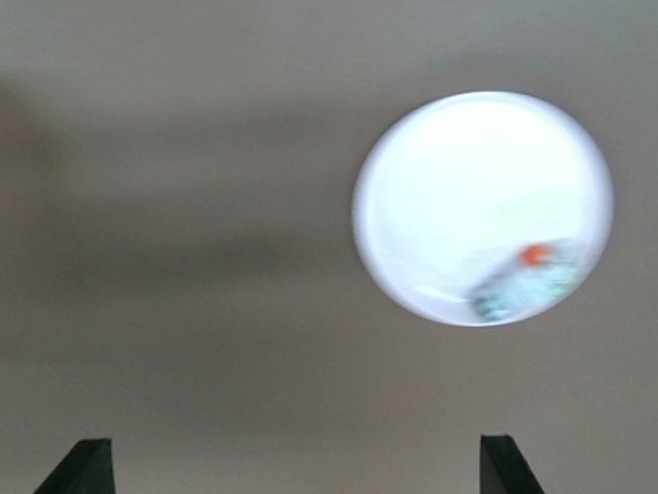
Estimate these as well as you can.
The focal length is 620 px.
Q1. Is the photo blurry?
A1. Yes, the photo is blurry.

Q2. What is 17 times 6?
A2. 17 times 6 is 102.

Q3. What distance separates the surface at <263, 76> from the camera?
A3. 470 mm.

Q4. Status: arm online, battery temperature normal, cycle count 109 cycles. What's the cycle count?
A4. 109 cycles

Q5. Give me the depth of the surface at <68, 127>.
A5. 497 mm.

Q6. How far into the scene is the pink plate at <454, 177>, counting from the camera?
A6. 478 mm.

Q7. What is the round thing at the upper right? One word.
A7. Plate

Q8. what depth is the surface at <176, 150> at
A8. 495 mm.

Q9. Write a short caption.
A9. A blurry view from above of a white plate holding a crinkly, clear item with an orange spot.

